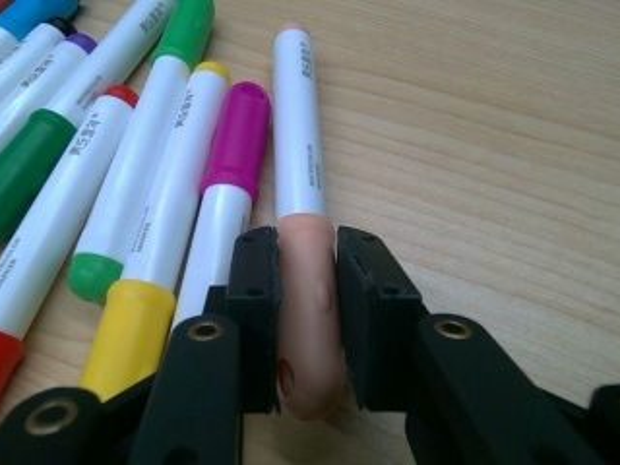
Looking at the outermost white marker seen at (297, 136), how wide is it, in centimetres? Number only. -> 1.2
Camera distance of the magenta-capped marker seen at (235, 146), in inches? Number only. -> 5.2
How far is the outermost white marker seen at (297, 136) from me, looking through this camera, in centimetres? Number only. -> 11.6
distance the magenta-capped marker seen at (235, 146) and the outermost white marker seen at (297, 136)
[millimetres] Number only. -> 26
